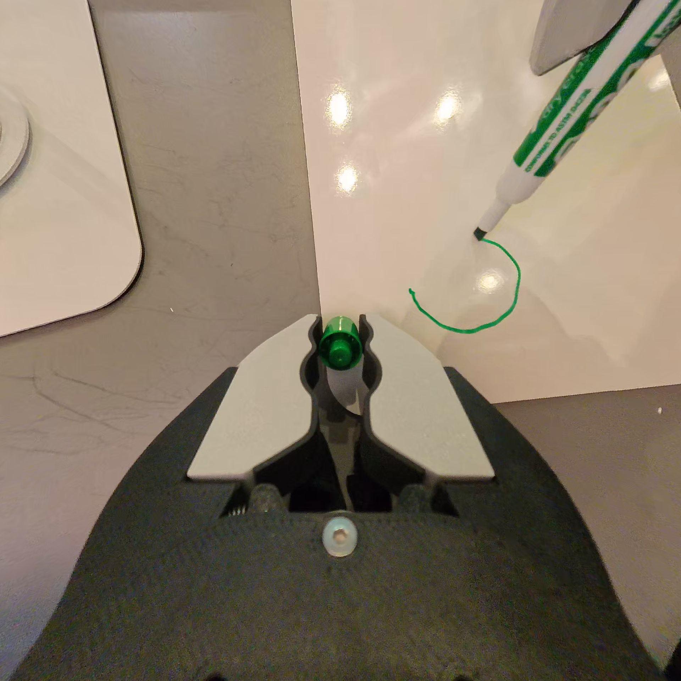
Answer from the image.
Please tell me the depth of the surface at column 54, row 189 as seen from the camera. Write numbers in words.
one hundred fifty-four millimetres
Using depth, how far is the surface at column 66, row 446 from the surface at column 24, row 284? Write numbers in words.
eighty-four millimetres
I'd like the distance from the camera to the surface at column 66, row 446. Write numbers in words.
one hundred thirty-four millimetres
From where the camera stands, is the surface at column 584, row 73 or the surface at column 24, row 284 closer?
the surface at column 584, row 73
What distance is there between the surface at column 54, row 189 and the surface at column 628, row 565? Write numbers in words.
three hundred forty millimetres
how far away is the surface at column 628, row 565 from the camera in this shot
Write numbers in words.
one hundred thirty millimetres
